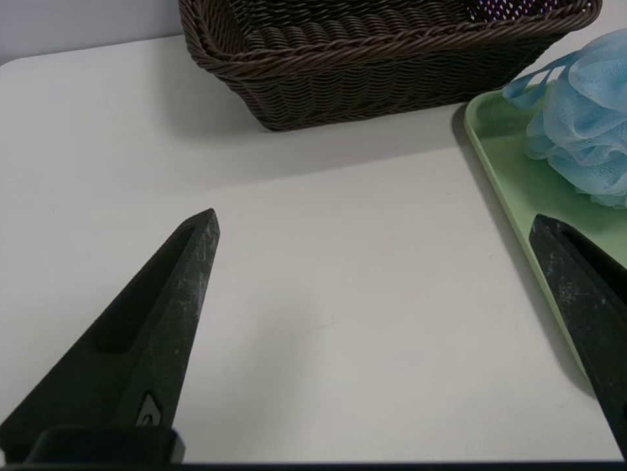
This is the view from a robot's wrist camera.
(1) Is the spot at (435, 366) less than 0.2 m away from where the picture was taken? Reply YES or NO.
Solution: NO
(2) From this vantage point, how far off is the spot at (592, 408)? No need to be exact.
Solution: It's roughly 24 cm from the lens.
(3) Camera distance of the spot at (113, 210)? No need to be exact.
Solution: About 34 cm.
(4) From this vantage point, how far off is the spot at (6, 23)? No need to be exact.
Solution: The spot at (6, 23) sits about 42 cm away.
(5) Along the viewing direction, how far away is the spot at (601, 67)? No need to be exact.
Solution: About 25 cm.
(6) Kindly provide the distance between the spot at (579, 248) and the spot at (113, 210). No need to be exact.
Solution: They're about 33 cm apart.
